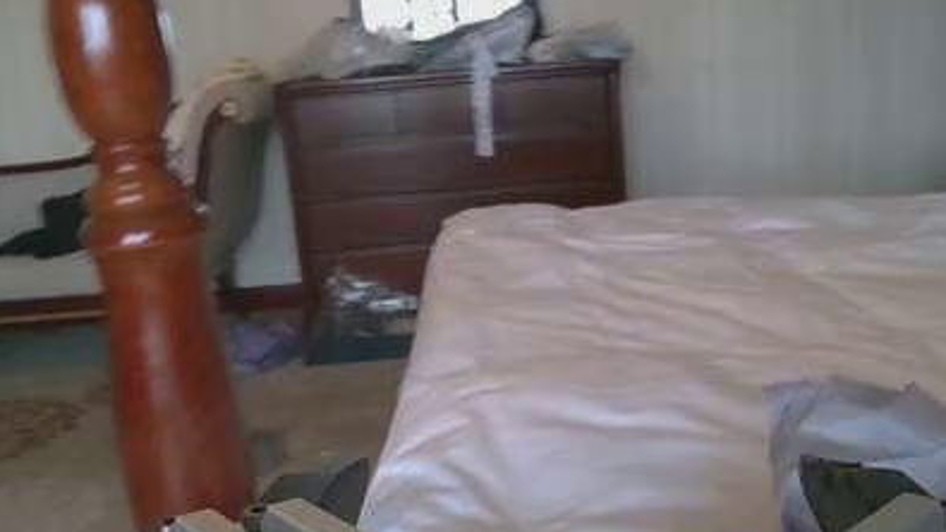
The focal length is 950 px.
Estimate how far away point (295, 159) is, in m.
3.238
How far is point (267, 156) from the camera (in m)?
3.641
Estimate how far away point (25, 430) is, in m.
2.625
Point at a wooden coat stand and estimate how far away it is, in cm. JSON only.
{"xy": [183, 449], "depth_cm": 71.5}
